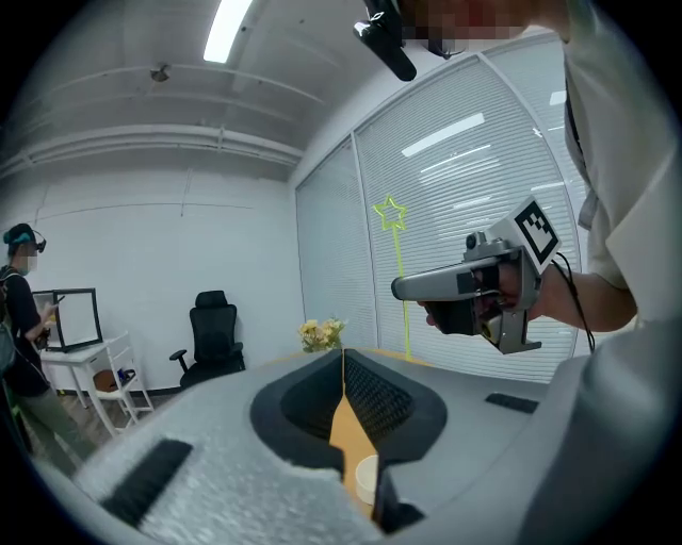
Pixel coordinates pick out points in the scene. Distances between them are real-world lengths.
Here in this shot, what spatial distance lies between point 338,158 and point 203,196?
1751mm

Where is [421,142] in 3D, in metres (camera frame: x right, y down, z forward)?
(0.508, -0.826, 0.795)

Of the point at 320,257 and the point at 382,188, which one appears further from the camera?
the point at 320,257

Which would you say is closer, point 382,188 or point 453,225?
point 453,225

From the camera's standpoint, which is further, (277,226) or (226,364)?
(277,226)

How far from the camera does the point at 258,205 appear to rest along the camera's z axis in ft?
6.563

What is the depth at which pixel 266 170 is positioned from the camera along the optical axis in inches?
83.01

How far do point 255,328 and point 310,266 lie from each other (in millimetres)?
1085

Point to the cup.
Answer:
[367, 478]

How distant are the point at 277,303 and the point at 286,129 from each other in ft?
9.023

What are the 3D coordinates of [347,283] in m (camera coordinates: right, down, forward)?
(0.055, 0.104, 1.378)

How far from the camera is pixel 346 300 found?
1.404 m

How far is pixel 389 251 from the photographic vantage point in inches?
41.52

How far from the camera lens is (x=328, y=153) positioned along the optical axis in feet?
4.706

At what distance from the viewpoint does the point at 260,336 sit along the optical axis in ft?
6.160

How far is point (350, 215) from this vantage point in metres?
1.312

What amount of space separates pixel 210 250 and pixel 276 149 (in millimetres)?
1495

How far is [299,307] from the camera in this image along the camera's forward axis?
85.17 inches
